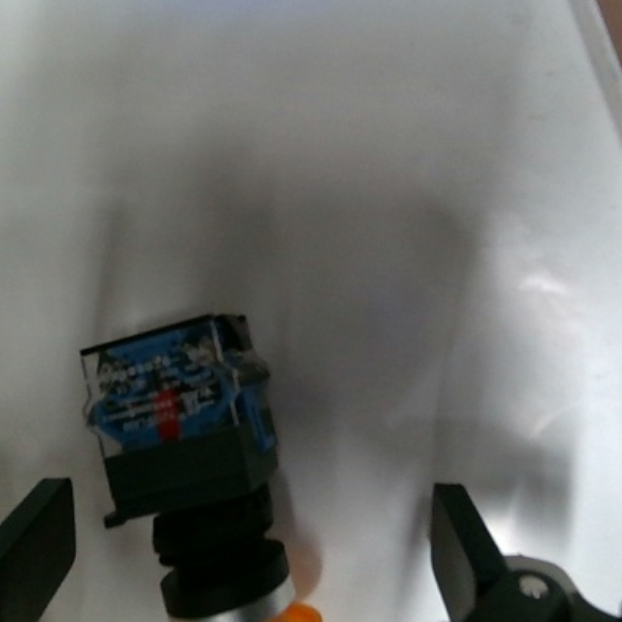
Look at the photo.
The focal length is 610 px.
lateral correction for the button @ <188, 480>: Left
